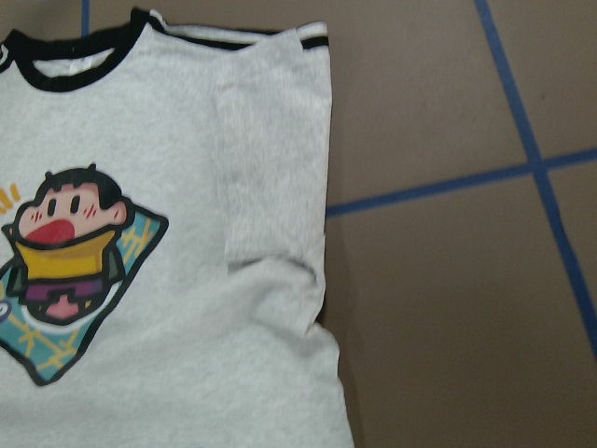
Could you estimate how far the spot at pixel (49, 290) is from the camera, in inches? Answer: 16.0
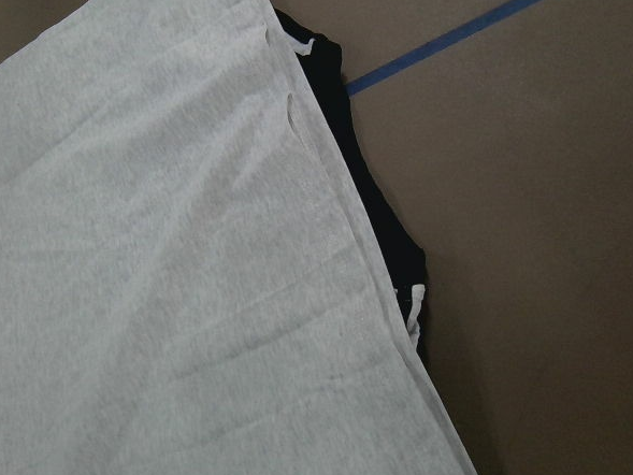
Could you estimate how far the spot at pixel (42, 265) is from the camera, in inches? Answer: 15.5
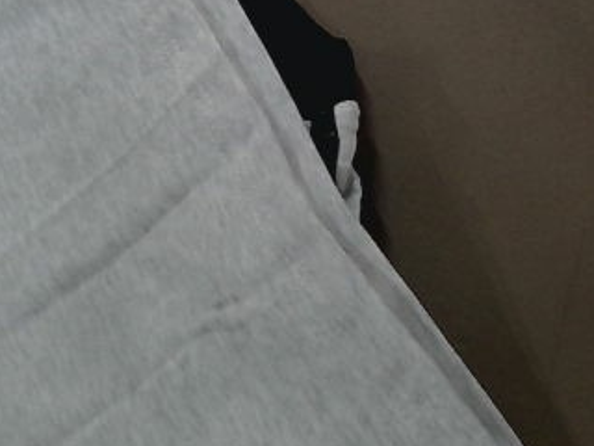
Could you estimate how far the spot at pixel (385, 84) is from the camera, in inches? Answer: 10.3
